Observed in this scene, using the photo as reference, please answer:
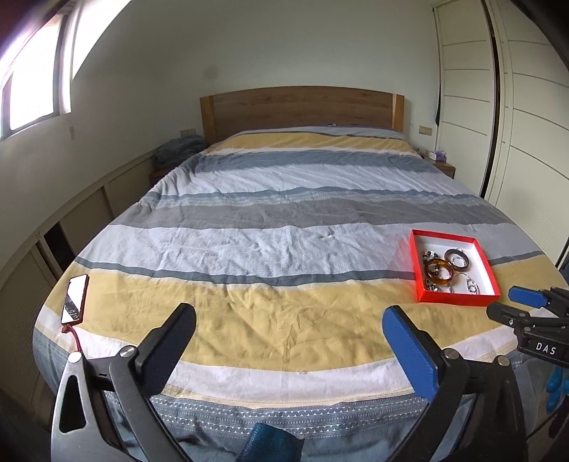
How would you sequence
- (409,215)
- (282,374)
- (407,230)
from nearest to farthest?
(282,374), (407,230), (409,215)

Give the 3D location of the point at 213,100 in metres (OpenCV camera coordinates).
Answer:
(-0.678, -1.267, 1.574)

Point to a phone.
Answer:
(75, 294)

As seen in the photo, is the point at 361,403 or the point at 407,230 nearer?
the point at 361,403

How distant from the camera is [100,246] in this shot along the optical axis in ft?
1.608

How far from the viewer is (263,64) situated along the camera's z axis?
1.426m

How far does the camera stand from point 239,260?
473 millimetres

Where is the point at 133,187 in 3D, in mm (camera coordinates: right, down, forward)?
(-1252, -438, 1400)

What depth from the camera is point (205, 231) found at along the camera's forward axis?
0.568 metres

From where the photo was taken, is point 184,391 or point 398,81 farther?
point 398,81

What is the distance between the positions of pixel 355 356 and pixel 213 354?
8.41 inches

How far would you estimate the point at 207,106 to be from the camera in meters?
1.588

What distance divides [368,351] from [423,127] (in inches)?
91.61

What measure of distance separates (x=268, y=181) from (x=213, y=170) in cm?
42.1

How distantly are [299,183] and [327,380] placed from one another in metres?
0.711

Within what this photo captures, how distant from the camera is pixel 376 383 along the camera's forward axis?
0.784 feet

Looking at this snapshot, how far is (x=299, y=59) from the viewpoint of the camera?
4.614 ft

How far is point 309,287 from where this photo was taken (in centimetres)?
40.6
